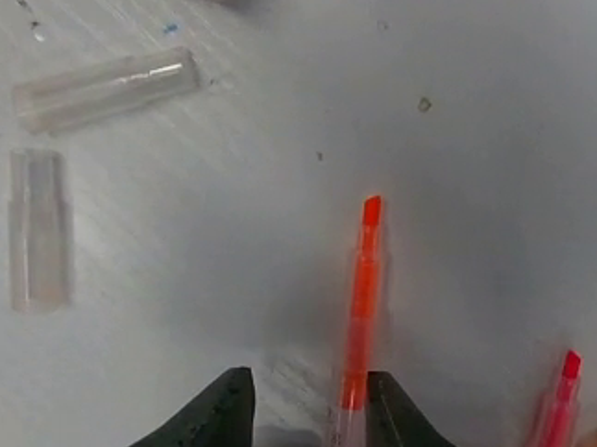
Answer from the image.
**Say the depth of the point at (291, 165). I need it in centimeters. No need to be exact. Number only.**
15

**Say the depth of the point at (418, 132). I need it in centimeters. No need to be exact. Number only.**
14

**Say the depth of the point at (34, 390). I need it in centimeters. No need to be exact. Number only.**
16

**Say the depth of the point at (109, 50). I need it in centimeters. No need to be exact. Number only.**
14

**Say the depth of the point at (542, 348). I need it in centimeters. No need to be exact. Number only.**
15

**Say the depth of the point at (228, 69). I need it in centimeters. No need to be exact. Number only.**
14

